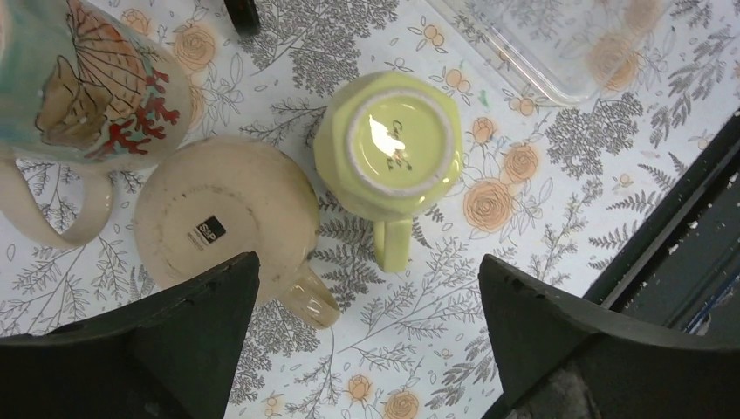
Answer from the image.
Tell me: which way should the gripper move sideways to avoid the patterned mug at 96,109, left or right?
Right
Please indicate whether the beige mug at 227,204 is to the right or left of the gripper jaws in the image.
Left
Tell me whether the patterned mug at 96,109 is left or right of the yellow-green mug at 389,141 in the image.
Left
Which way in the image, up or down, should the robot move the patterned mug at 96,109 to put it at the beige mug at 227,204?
Down
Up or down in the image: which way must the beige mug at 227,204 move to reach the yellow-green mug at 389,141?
Up
